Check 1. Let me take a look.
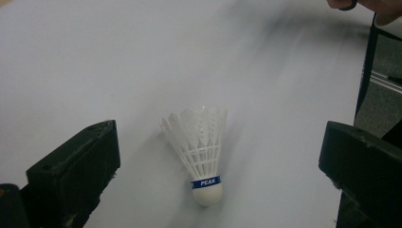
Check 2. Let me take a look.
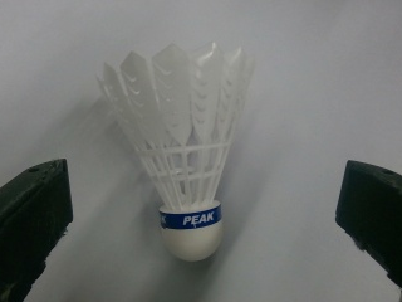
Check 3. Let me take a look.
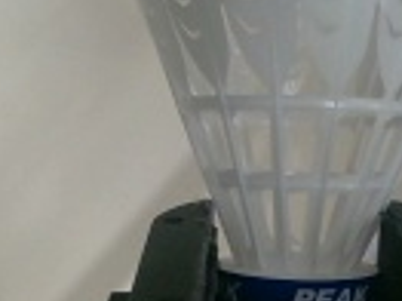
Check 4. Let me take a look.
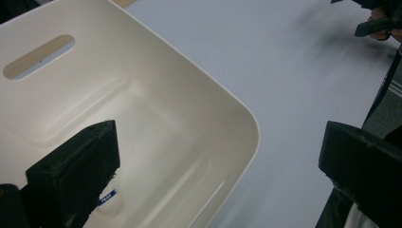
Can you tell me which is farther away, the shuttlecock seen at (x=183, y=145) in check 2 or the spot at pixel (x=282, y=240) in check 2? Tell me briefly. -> That would be the spot at pixel (x=282, y=240) in check 2.
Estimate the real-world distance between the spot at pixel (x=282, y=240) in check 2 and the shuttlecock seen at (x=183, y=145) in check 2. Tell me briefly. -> Estimated: 3.1 inches.
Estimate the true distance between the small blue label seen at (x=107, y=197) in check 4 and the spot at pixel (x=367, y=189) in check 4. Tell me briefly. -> They're about 11.2 inches apart.
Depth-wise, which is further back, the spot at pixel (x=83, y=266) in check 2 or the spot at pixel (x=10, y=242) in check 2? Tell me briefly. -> That would be the spot at pixel (x=83, y=266) in check 2.
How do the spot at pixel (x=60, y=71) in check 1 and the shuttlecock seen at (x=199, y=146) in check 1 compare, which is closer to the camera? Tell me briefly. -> The shuttlecock seen at (x=199, y=146) in check 1.
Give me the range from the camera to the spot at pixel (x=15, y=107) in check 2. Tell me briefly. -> Approximately 4.9 inches.
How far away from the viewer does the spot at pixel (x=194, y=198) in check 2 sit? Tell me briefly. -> Somewhere near 4.2 inches.
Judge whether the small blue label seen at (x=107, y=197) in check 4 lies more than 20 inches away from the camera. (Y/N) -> N
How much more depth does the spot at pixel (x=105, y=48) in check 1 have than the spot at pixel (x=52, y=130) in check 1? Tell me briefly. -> 2.5 inches, approximately.
